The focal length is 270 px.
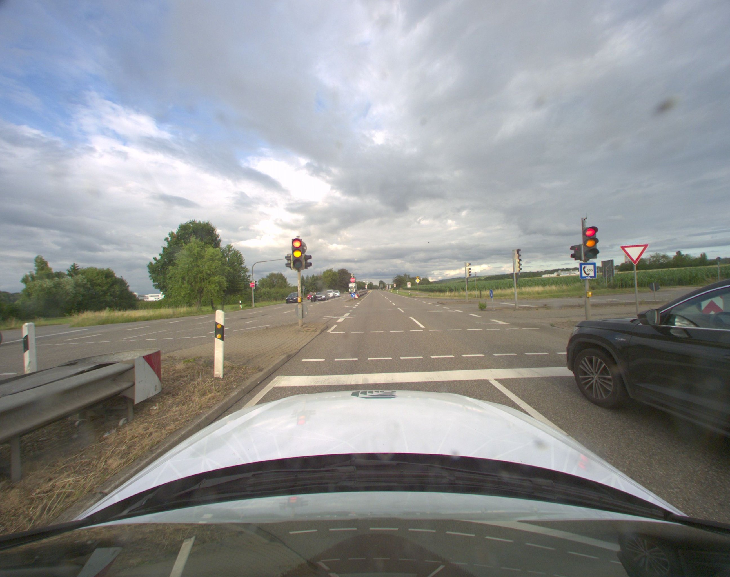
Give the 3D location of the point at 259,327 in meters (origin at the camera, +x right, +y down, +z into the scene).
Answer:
(-4.77, 1.74, 11.77)

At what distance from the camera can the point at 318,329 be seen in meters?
9.80

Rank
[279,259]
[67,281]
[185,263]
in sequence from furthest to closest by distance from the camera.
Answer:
[67,281] → [279,259] → [185,263]

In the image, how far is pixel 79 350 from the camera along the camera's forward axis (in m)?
8.87

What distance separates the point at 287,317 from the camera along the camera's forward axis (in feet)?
55.1

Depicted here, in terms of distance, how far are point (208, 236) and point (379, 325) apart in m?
34.5

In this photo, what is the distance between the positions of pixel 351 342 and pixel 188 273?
30.0 meters

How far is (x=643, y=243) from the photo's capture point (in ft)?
32.8

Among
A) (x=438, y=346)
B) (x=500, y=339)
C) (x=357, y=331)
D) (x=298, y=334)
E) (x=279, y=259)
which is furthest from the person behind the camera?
(x=279, y=259)

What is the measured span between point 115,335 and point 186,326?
286 centimetres

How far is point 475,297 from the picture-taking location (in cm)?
3270

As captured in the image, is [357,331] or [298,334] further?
[357,331]

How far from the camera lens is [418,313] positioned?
16.2m

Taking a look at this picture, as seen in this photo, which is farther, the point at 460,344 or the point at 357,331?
the point at 357,331

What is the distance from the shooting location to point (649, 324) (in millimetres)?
2800

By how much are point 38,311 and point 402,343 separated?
95201 mm

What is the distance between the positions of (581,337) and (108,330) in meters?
22.9

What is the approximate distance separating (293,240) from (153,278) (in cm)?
3313

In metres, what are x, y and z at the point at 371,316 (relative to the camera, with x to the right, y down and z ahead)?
(0.10, 1.63, 15.10)

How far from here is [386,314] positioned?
1597 centimetres

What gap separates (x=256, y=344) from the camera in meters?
7.77

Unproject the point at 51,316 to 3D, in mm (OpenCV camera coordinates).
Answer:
(-75918, 6867, 64978)

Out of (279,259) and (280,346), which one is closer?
(280,346)
